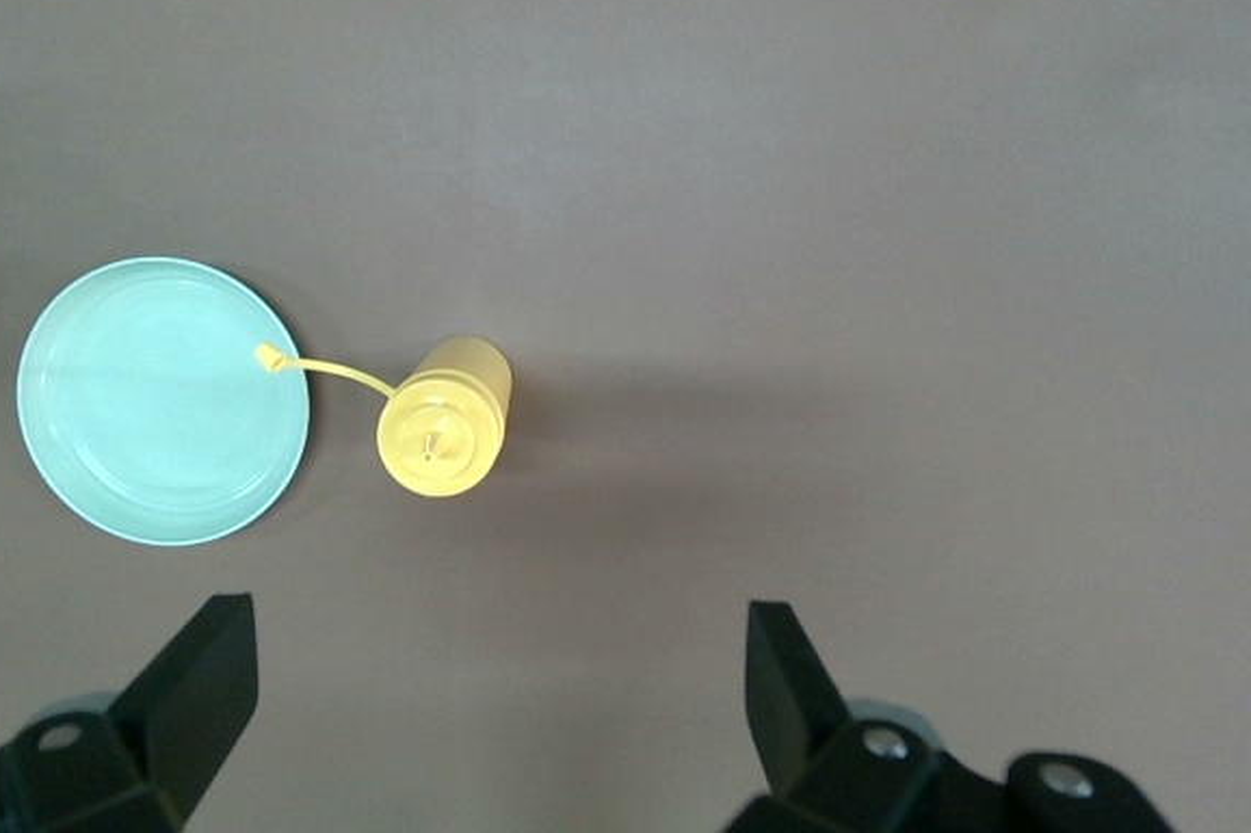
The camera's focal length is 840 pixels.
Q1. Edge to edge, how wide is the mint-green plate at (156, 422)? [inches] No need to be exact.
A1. 8 inches

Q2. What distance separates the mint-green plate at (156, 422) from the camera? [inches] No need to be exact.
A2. 23 inches

